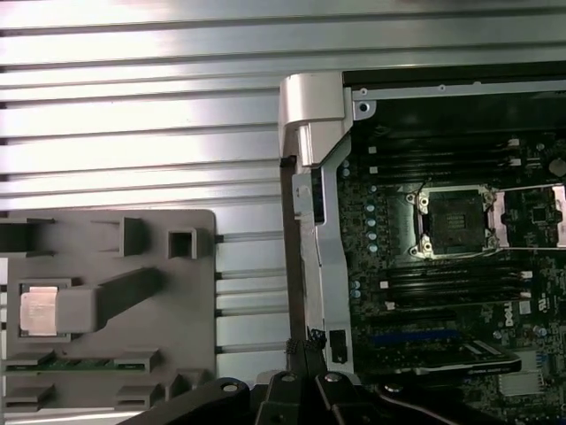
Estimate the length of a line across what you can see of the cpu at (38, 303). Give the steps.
Physical span ≈ 5.1 cm
Opposite edges: (38, 336), (39, 286)
Span in the image = √((39 - 38)² + (336 - 286)²) = 50 px
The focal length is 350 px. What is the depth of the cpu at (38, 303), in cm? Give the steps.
Distance from the camera = focal length · physical span / span in the image = 350 · 5.1 / 50 = 35.7 cm
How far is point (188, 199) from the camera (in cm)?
38.1
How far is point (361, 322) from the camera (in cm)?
36.2
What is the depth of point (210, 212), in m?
0.376
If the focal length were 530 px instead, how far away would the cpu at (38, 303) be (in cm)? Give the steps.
Distance from the camera = focal length · physical span / span in the image = 530 · 5.1 / 50 = 54.1 cm
